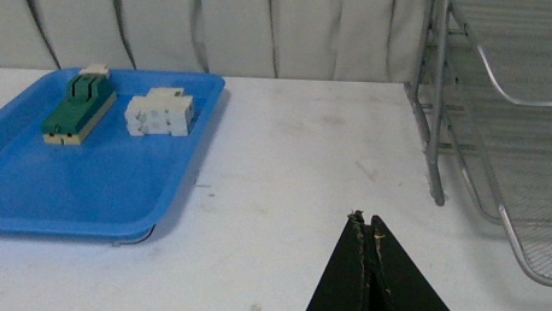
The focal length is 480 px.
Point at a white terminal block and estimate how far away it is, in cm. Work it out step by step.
Location: (157, 112)
Opposite edges: (125, 112), (194, 112)
Apparent size = 194 - 125 = 69 px
Physical size: about 8.3 cm
Depth = focal length * physical size / apparent size = 480 * 8.3 / 69 = 57.7 cm
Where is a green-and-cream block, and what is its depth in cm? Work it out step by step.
Location: (77, 107)
Opposite edges: (64, 96), (98, 123)
Apparent size = sqrt((98 - 64)^2 + (123 - 96)^2) = 43 px
Physical size: about 5.9 cm
Depth = focal length * physical size / apparent size = 480 * 5.9 / 43 = 65.9 cm
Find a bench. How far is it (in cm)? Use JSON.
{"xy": [292, 180], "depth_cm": 54.1}
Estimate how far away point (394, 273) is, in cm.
7.9
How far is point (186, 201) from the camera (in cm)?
50.5
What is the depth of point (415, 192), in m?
0.528
